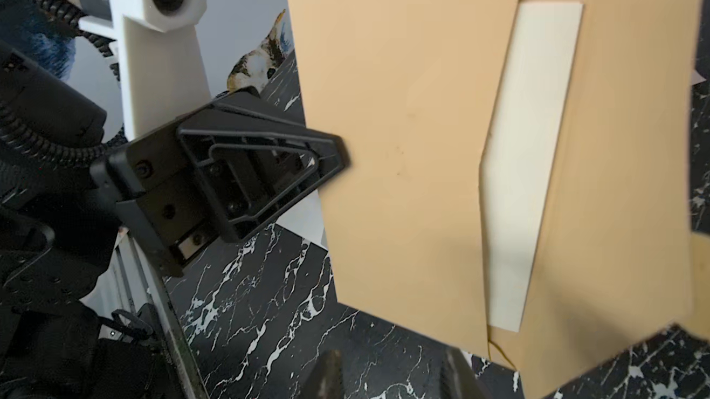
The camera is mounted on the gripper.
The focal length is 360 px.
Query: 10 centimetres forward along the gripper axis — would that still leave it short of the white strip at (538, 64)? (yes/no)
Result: No.
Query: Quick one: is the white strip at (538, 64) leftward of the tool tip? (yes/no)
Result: No.
